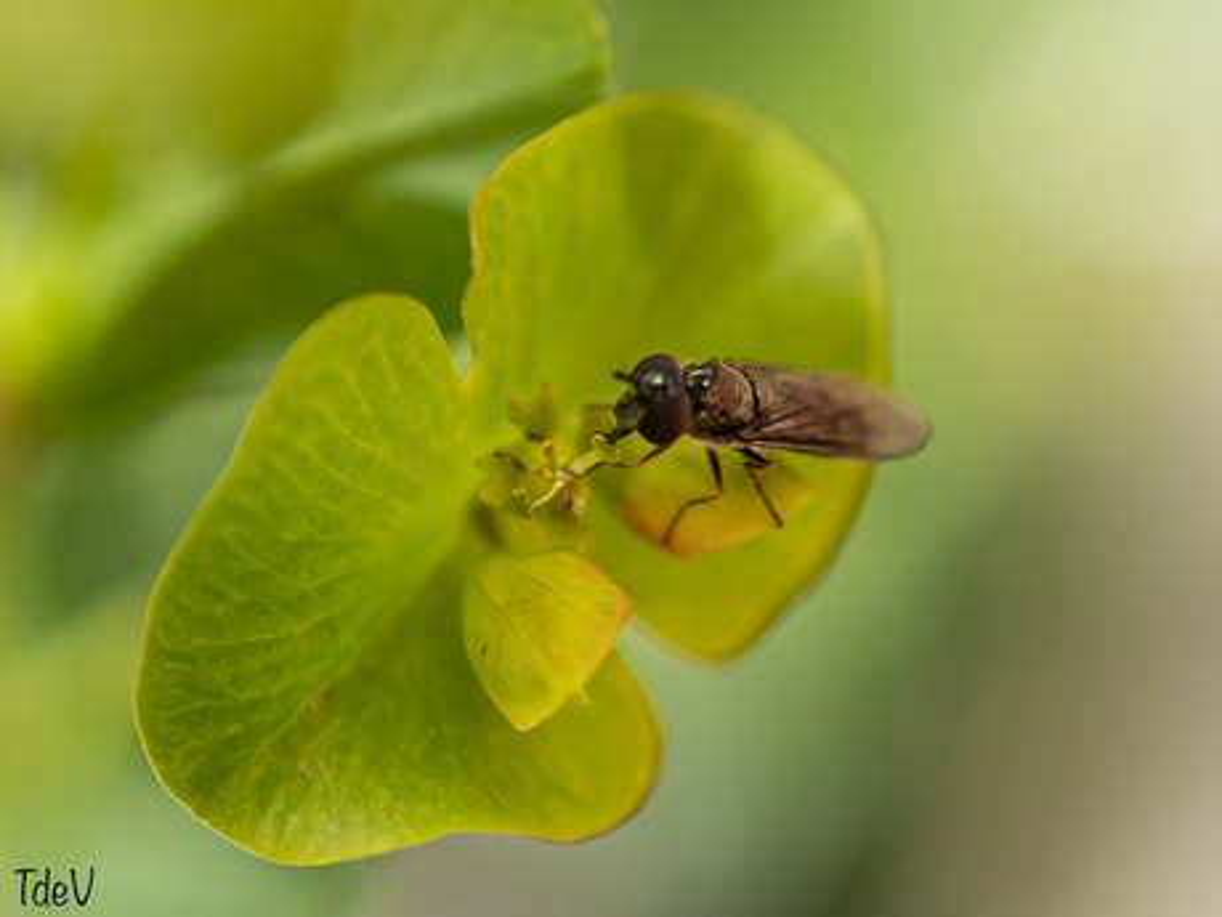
the green leaf at x=359, y=625 span across - 0.012 m
the euphorbia flower actual length - 0.022 m
sensor-to-green leaf at x=359, y=625 distance - 0.042 m
the black fly camera range - 0.047 m
